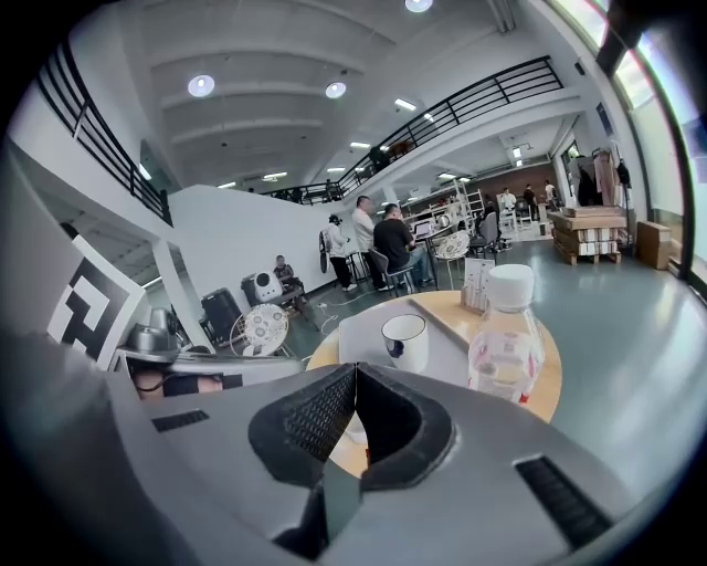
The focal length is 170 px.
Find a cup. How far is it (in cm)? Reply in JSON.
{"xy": [404, 339], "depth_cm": 24.4}
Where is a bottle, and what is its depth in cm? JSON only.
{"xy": [506, 342], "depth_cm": 9.1}
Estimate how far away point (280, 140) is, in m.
4.465
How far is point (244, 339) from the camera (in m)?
1.312
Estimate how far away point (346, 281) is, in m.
3.690
